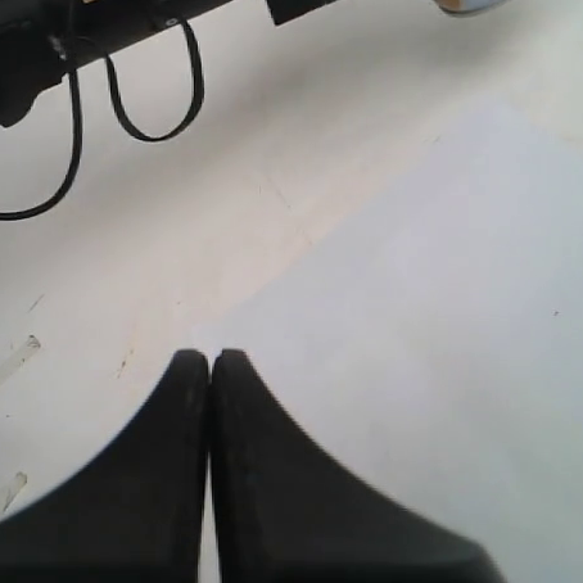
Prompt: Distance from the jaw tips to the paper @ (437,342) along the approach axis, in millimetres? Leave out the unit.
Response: 151

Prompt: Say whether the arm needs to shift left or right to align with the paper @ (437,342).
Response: right

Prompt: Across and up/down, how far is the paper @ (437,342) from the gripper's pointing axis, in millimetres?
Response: 106 to the right, 64 down

